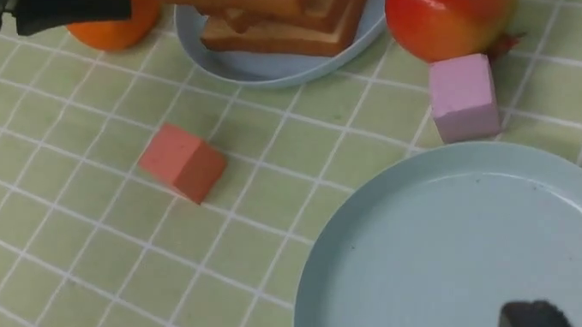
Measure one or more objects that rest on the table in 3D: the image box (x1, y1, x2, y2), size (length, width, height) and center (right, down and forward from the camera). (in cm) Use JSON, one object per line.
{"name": "pink cube", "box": [429, 54, 501, 144], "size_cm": [3.5, 3.5, 3.7], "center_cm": [10.2, -3.5, 44.8]}
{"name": "orange cube", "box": [139, 124, 227, 204], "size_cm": [3.7, 3.7, 3.5], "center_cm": [-7.0, 0.2, 51.4]}

